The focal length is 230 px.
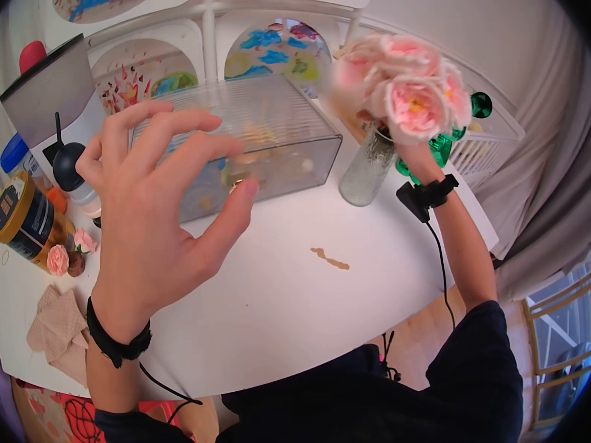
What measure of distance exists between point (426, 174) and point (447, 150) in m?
0.223

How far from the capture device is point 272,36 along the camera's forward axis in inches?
21.19

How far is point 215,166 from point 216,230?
251mm

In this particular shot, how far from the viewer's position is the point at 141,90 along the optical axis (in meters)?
0.465

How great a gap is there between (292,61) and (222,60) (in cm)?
24.3

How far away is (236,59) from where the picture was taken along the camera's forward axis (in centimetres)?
55.1

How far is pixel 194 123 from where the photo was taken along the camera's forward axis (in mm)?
131

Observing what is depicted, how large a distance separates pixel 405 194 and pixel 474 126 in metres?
0.769

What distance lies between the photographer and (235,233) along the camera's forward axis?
0.136m

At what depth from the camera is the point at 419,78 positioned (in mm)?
172

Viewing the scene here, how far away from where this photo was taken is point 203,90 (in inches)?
22.32

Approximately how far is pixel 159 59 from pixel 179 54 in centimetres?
5.8

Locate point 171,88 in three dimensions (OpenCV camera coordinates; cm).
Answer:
(-36.6, -39.6, 51.3)

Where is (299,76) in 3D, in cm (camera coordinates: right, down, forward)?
(2.0, -50.5, 67.5)

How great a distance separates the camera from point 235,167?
344 millimetres

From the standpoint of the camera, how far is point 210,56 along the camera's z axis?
493 millimetres

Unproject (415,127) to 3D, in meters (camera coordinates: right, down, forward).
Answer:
(0.128, -0.097, 0.200)

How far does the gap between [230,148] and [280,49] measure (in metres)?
0.681
